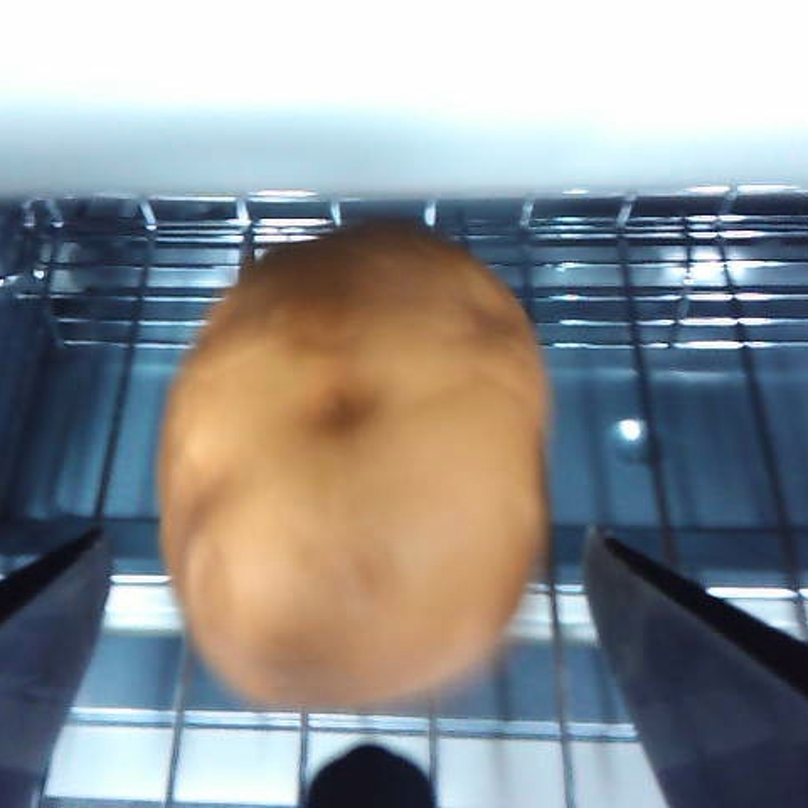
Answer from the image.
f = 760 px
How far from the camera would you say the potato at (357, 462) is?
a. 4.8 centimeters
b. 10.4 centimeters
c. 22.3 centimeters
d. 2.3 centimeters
b. 10.4 centimeters

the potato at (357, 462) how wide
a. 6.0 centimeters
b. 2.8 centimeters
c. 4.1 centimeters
a. 6.0 centimeters

